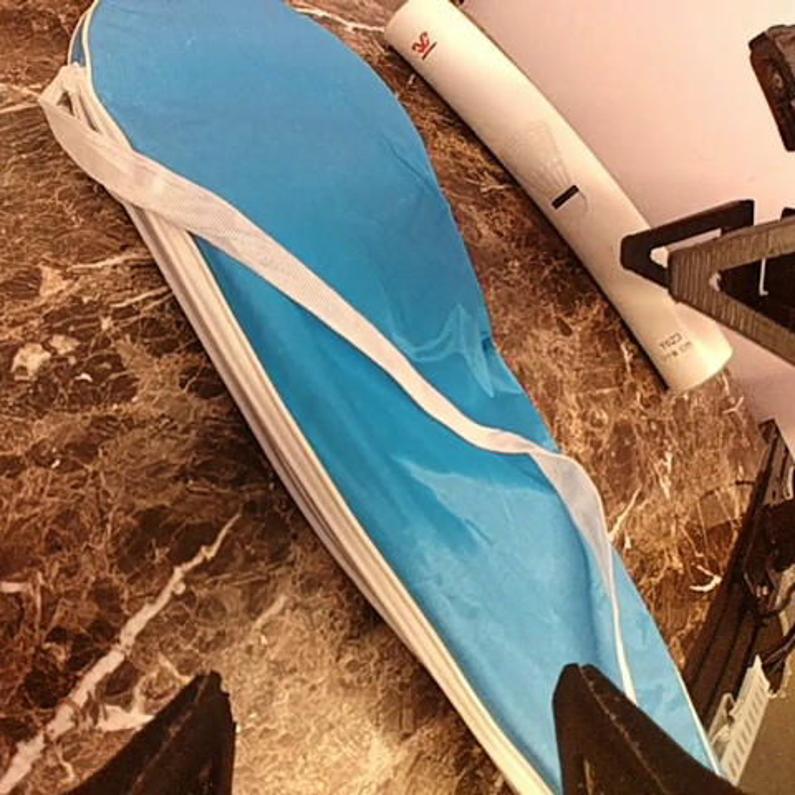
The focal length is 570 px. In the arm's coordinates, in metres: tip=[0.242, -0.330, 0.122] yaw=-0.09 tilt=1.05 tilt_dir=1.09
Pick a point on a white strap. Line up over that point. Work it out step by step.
White strap: pixel (130, 174)
Spot straight below the gripper: (218, 689)
Offset right in the picture ≈ -0.074 m
Offset up in the picture ≈ 0.176 m
Picture right, in the arm's axes = (cos(yaw), sin(yaw)) = (cos(-0.09), sin(-0.09)) = (0.996, -0.090)
Picture up, in the arm's axes = (-sin(yaw), cos(yaw)) = (0.090, 0.996)
Move = offset right × picture right + offset up × picture up = -0.074 × (0.996, -0.090) + 0.176 × (0.090, 0.996) = (-0.058, 0.182) m
Goal = tip + move = (0.242, -0.330) + (-0.058, 0.182) = (0.184, -0.148) m
Length of the move = √((-0.058)² + 0.182²) = 0.191 m
Already lined up (within 0.02 m)? 0.191 ≥ 0.02, so no
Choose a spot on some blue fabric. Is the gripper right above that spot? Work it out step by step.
Blue fabric: pixel (240, 95)
Spot straight below the gripper: (218, 689)
Offset right in the picture ≈ -0.039 m (measured in the arm's xy plane; from this camera angle, the point appears right of the landing spot)
Offset up in the picture ≈ 0.275 m
Picture right, in the arm's axes = (cos(yaw), sin(yaw)) = (cos(-0.09), sin(-0.09)) = (0.996, -0.090)
Picture up, in the arm's axes = (-sin(yaw), cos(yaw)) = (0.090, 0.996)
Move = offset right × picture right + offset up × picture up = -0.039 × (0.996, -0.090) + 0.275 × (0.090, 0.996) = (-0.014, 0.277) m
Goal = tip + move = (0.242, -0.330) + (-0.014, 0.277) = (0.228, -0.053) m
Length of the move = √((-0.014)² + 0.277²) = 0.277 m
Lined up (within 0.02 m)? 0.277 ≥ 0.02, so no
